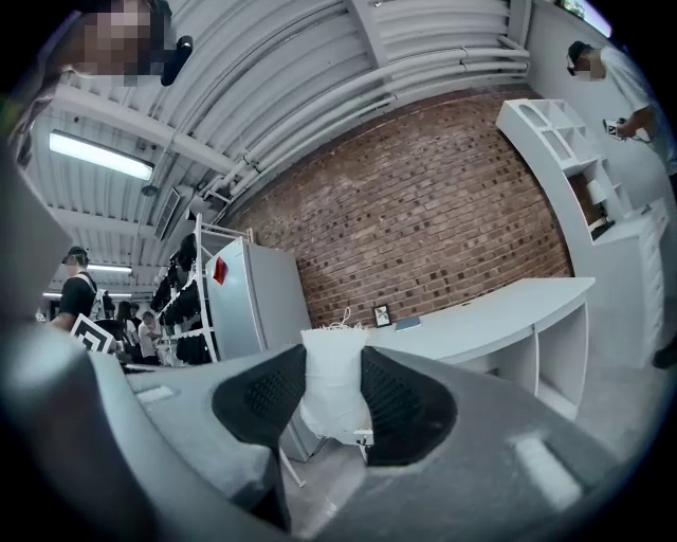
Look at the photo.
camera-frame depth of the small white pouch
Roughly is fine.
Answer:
As far as I can tell, the small white pouch is 0.1 metres from the camera.
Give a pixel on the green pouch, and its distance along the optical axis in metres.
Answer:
I don't see any green pouch in this image.
